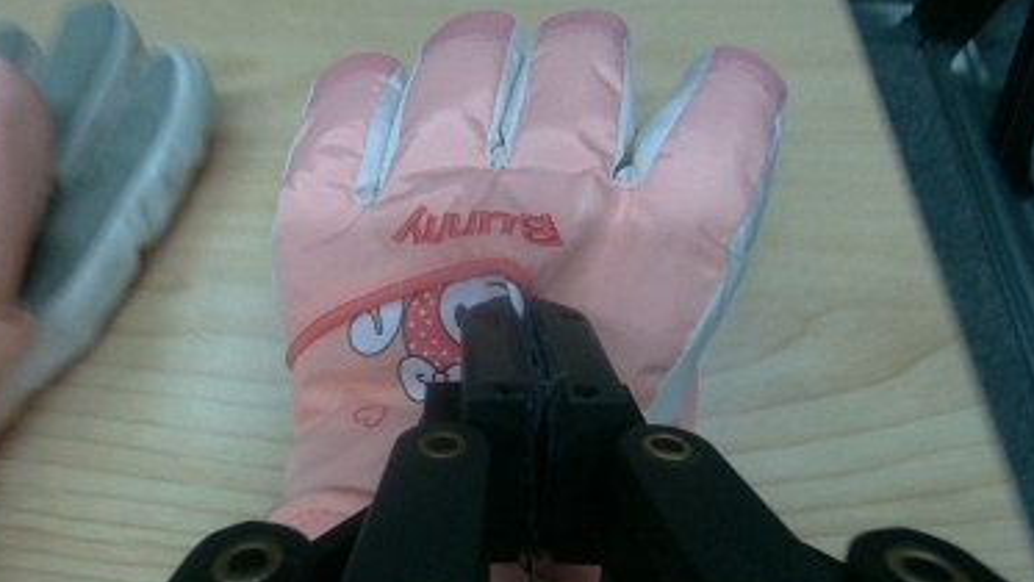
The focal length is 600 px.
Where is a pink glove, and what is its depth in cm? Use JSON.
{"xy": [478, 187], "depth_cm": 13.2}
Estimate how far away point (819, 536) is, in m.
0.15
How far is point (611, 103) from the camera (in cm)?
14.9
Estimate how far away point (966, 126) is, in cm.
98.9
